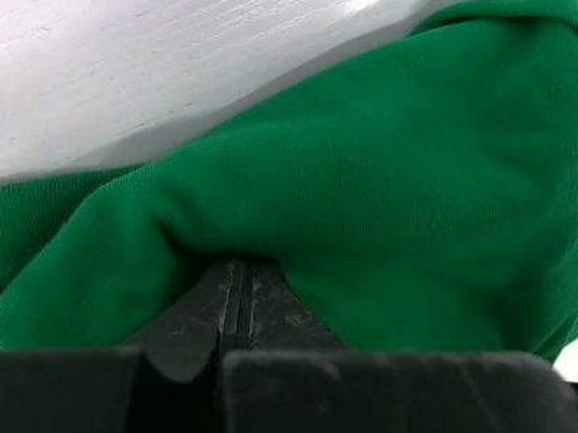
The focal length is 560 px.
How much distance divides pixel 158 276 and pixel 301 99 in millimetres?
52

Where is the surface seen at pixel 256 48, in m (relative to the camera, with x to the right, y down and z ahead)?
(-0.008, -0.040, 0.130)

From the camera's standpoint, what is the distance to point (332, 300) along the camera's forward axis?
14.5 cm

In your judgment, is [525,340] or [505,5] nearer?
[505,5]

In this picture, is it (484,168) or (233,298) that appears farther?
(484,168)

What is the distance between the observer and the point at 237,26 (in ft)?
0.411

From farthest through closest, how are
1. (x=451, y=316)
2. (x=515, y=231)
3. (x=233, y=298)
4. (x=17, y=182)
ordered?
1. (x=451, y=316)
2. (x=515, y=231)
3. (x=17, y=182)
4. (x=233, y=298)

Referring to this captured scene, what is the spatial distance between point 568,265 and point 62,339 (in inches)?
5.54

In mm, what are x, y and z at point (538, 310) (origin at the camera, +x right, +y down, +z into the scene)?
(77, 29, 177)

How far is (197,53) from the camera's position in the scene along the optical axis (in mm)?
124

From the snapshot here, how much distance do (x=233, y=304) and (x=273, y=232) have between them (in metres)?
0.027

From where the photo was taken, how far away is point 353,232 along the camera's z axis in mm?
130

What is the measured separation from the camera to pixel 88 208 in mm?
115

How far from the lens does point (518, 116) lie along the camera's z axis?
0.134m

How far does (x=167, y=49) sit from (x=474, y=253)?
0.301ft

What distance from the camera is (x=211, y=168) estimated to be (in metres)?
0.117

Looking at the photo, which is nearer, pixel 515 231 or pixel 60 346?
pixel 60 346

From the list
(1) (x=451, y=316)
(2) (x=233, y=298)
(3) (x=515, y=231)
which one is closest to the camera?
(2) (x=233, y=298)

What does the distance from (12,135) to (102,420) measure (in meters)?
0.100

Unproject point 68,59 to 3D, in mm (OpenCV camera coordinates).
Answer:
(-46, -33, 114)

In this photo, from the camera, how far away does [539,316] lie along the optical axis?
7.08 inches

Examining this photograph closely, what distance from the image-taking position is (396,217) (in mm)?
131

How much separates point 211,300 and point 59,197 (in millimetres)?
49
